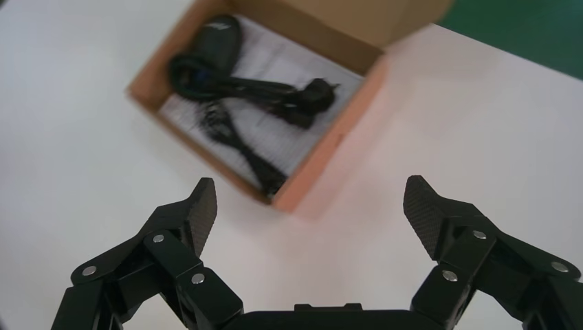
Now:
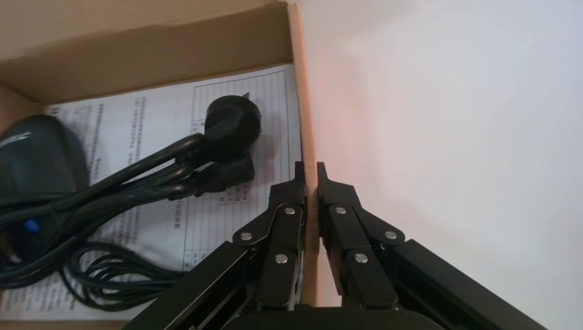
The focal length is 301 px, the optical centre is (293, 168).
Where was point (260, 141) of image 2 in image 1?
[320, 112]
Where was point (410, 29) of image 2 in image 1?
[439, 61]
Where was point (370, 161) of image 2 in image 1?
[386, 142]
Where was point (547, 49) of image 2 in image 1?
[527, 96]
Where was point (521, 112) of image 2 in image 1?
[494, 133]
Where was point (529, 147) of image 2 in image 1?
[491, 157]
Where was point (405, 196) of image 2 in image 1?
[402, 169]
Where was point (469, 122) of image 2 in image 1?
[458, 132]
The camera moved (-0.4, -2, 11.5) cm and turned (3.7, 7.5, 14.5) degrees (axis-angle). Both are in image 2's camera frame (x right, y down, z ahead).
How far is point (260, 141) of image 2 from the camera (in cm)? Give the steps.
Same point in image 1: (320, 112)
Lens distortion: small
Without the rotation = (320, 112) rotated by (-3.7, -7.5, -14.5) degrees = (269, 132)
Parallax in x = 269 - 260 = 9 px, too small to triangulate
Estimated depth ≈ 20.3 cm
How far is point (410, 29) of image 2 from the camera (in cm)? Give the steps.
Same point in image 1: (439, 61)
Lens distortion: small
Without the rotation = (439, 61) rotated by (-3.7, -7.5, -14.5) degrees = (364, 61)
Parallax in x = 364 - 410 = -46 px
Pixels from centre = 364 - 293 = 71 px
Depth = (focal length × move right - pixels from centre × move ahead) / parallax = (301 × (-0.4) - 71 × 11.5) / (-46) = (-120.4 - 816.5) / (-46) = -936.9 / (-46) = 20.4 cm
